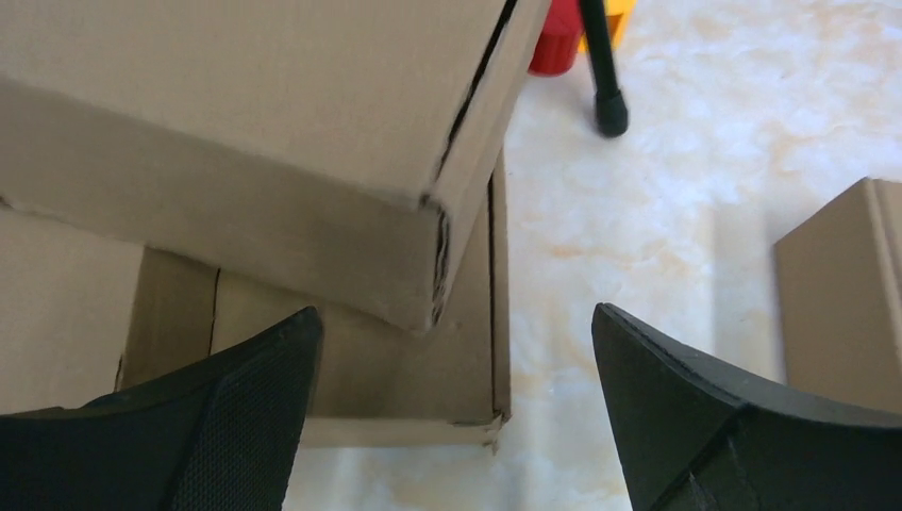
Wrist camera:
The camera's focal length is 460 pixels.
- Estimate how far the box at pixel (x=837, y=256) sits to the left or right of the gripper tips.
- Right by 15.9 centimetres
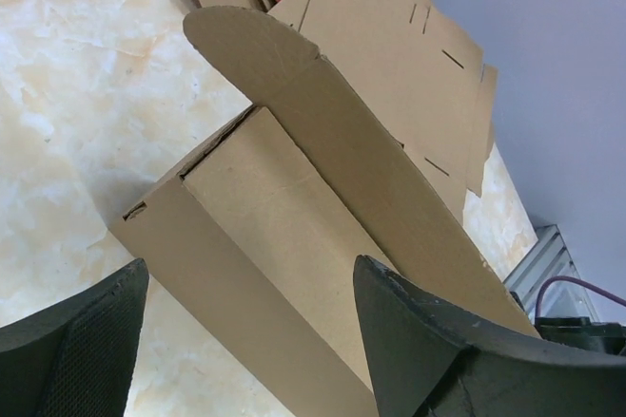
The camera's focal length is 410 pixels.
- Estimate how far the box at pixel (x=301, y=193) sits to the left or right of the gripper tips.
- Right by 2.4 centimetres
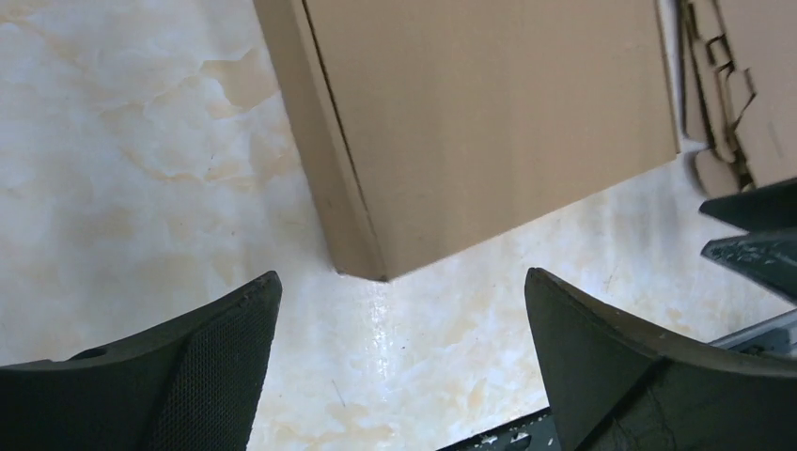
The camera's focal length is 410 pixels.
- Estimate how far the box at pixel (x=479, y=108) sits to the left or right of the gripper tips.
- Right by 3.9 centimetres
